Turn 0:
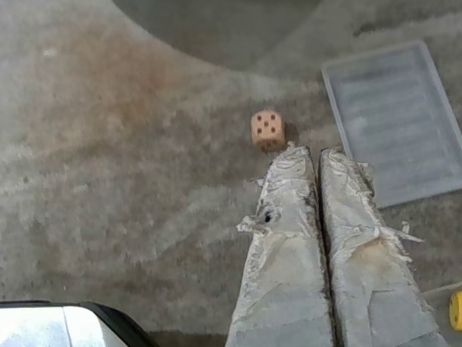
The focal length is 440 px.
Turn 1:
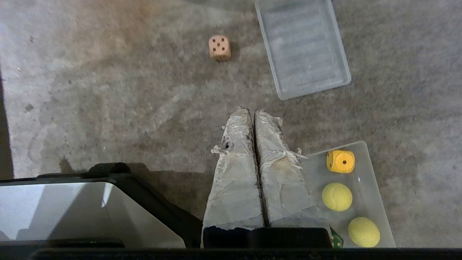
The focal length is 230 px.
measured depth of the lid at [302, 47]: 59 centimetres.
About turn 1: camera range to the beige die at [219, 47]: 56 centimetres.
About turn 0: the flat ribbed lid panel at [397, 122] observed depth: 71 centimetres.
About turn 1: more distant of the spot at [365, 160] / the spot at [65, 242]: The spot at [365, 160].
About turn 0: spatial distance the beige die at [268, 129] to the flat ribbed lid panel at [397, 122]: 22 centimetres.
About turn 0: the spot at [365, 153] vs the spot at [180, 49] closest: The spot at [365, 153].
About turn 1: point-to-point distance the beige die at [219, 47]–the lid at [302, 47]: 21 centimetres.
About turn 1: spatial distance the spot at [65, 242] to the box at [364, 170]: 61 centimetres.
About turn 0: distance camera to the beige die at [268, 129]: 70 centimetres.
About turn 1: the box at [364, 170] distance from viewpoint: 53 centimetres.
